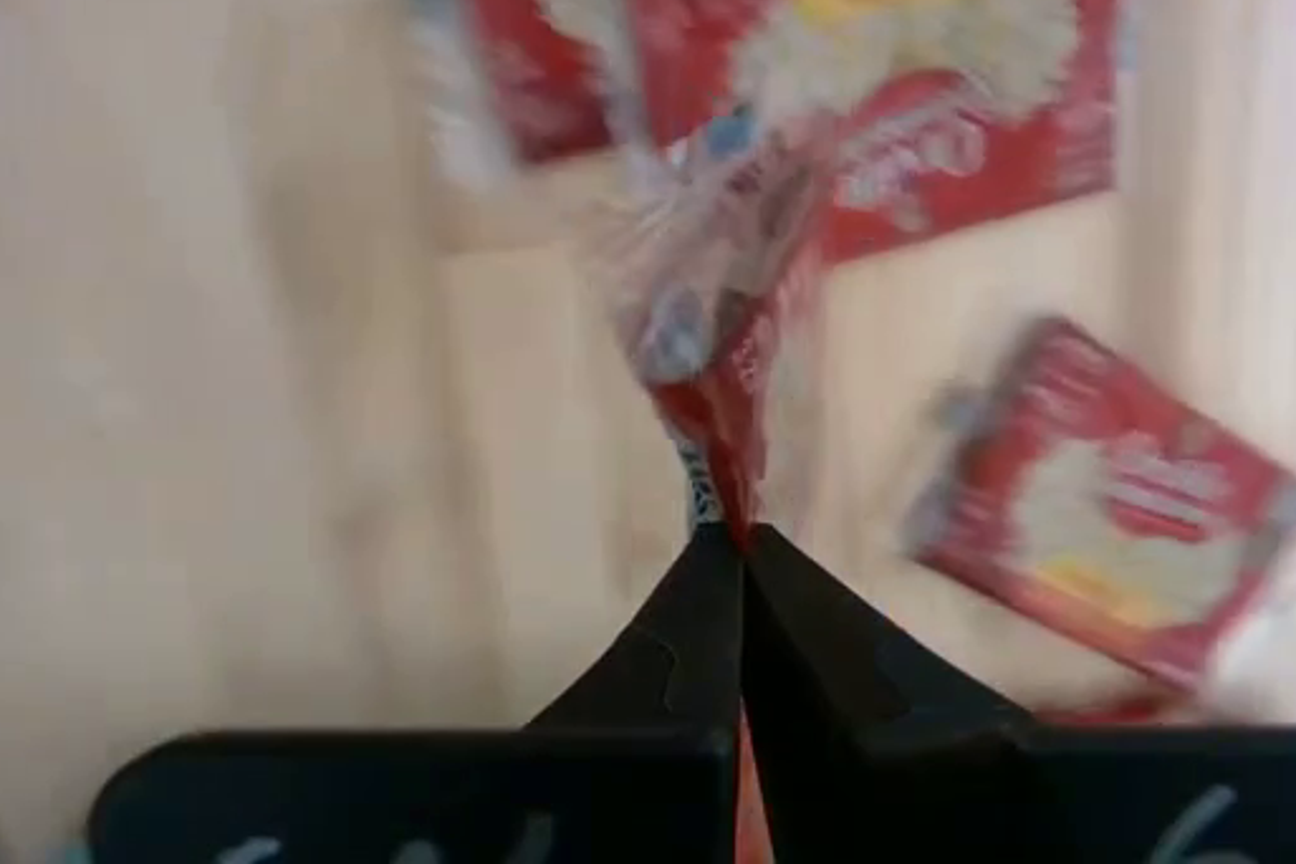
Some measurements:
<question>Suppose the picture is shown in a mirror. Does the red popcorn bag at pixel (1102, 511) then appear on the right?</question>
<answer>No</answer>
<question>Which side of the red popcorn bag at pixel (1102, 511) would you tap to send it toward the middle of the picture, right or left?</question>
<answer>Right</answer>
